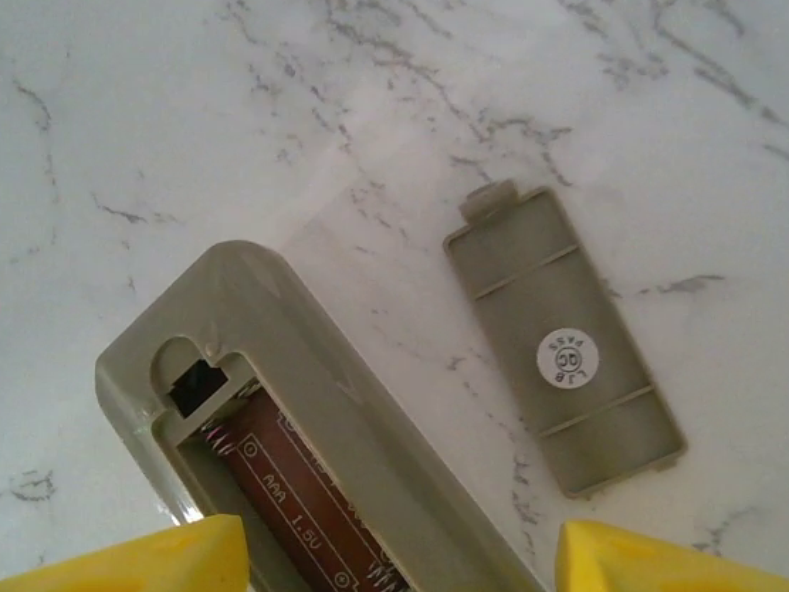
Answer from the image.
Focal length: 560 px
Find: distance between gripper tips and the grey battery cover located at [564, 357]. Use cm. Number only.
4.5
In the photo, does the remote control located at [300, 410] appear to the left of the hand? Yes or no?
yes
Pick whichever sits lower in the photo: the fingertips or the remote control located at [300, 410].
the fingertips
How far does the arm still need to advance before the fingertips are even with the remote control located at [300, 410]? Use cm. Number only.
1.1
